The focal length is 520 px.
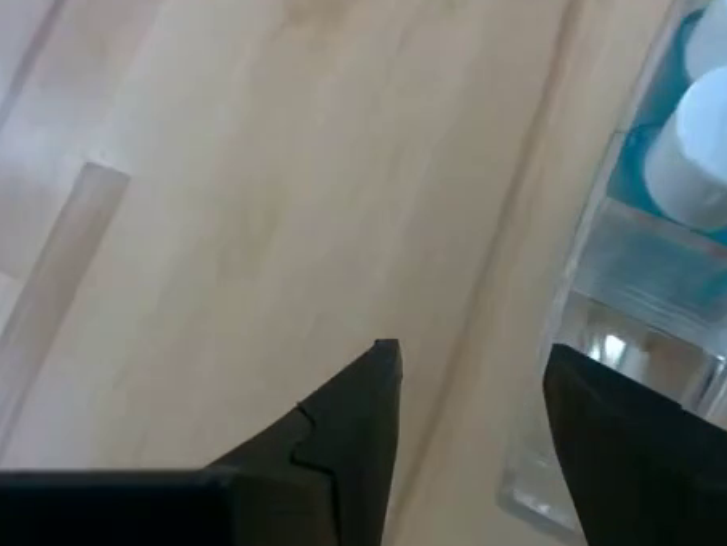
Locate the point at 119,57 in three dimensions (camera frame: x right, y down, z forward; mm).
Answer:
(-99, -88, 224)

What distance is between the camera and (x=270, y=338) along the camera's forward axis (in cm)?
18.7

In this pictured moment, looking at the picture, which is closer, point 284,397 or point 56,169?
point 284,397

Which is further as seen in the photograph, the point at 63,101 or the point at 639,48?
the point at 63,101

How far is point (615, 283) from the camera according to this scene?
0.160 metres

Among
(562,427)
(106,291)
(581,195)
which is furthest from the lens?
(106,291)

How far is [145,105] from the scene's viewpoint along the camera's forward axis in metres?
0.217

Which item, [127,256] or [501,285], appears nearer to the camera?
[501,285]

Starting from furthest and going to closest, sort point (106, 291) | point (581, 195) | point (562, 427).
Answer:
point (106, 291) > point (581, 195) > point (562, 427)

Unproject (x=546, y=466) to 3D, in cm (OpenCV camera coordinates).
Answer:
(5.7, 6.1, 15.7)

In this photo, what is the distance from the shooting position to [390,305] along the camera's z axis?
17.8 cm

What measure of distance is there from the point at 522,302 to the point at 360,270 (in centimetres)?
5.7

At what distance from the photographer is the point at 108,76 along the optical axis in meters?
0.224

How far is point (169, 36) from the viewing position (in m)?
0.220

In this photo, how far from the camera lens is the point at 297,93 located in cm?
20.1

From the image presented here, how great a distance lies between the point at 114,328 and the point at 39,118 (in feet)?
0.317

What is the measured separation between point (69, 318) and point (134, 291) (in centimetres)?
2.7

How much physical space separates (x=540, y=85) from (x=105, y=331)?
0.597 ft

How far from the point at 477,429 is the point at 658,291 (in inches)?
2.87

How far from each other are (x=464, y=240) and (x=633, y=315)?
6.0 centimetres

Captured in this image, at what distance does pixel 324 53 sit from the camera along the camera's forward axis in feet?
0.661

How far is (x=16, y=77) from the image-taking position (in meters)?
0.235

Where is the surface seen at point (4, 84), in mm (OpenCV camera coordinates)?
(-149, -79, 236)
